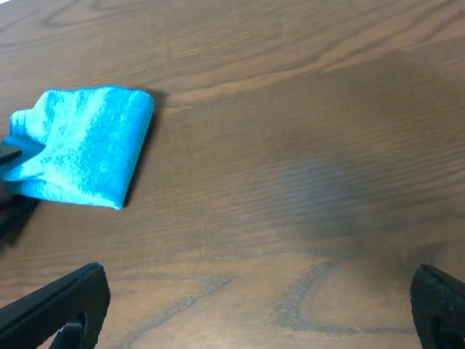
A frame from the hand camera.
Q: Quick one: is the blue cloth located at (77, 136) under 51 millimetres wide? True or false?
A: False.
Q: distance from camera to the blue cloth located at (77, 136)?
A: 294 millimetres.
